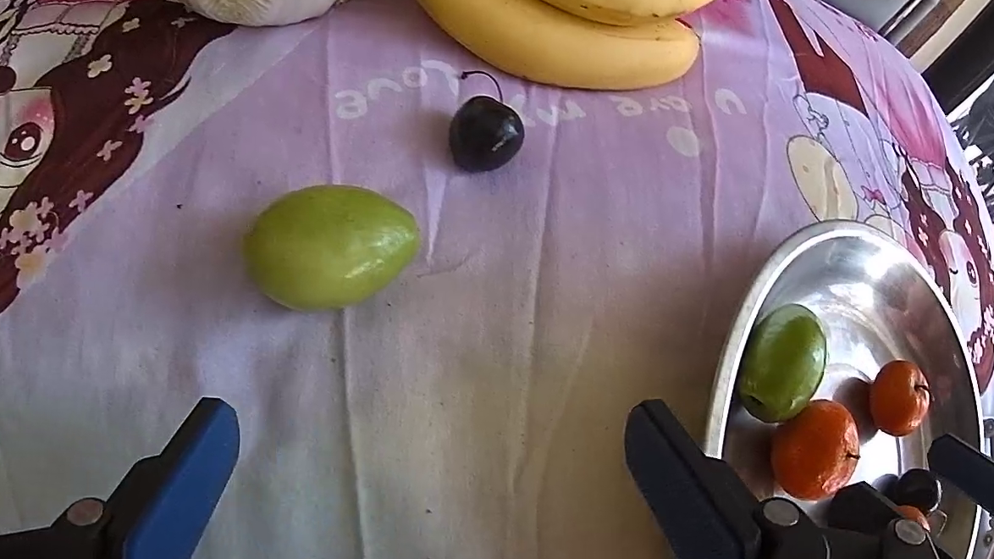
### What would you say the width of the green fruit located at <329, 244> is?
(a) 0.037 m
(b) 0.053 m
(a)

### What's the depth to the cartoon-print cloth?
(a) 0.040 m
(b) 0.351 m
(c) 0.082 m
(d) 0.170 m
(d)

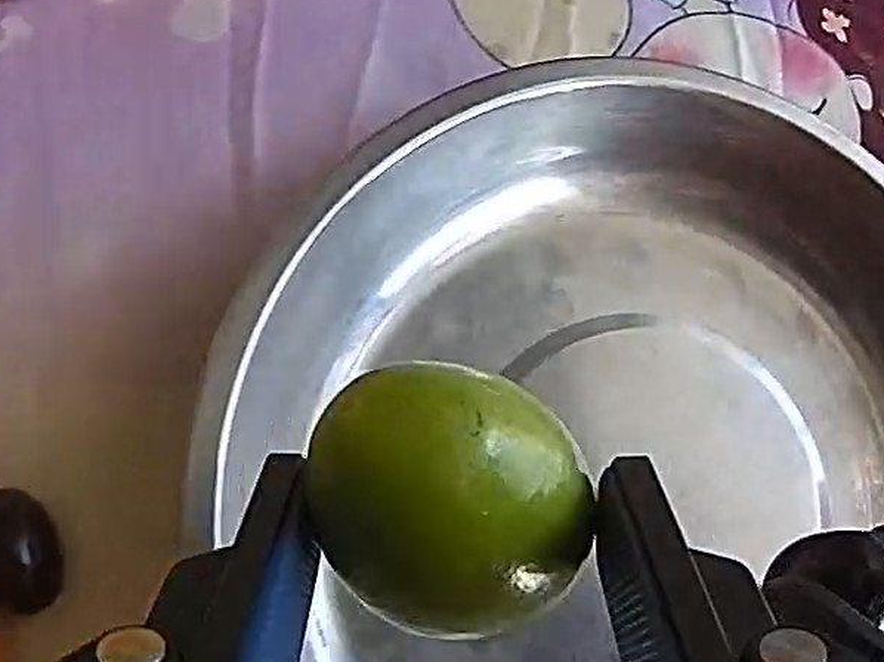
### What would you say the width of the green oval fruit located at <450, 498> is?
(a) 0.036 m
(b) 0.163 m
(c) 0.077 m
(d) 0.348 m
(a)

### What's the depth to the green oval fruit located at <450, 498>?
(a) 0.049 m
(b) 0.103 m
(b)

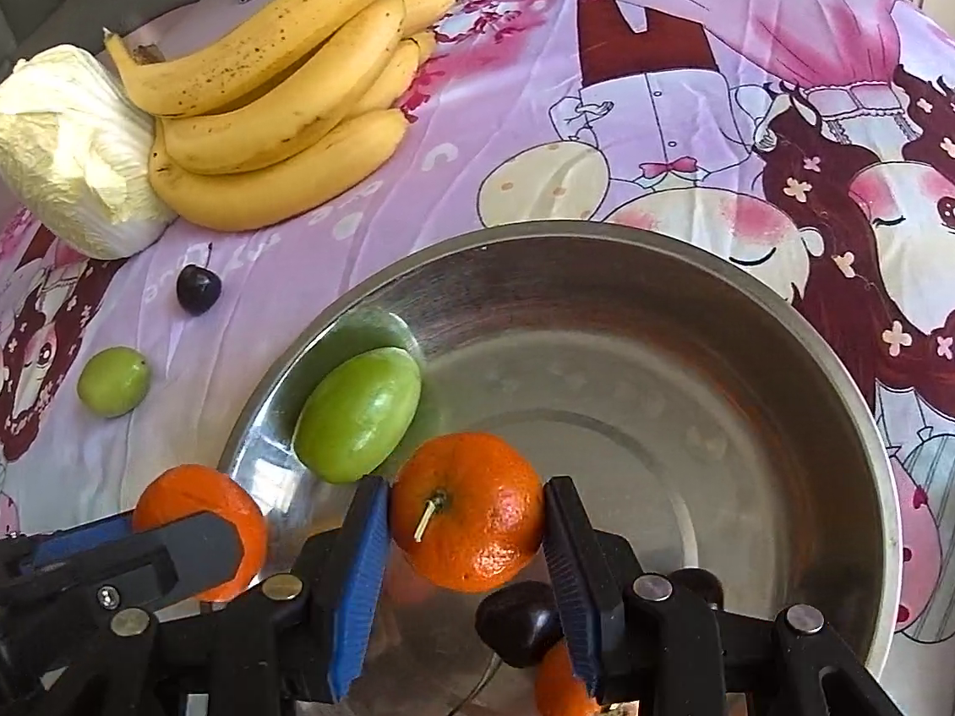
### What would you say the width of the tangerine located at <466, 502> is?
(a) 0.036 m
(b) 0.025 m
(a)

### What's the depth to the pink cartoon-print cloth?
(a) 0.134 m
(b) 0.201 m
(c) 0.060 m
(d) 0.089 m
(b)

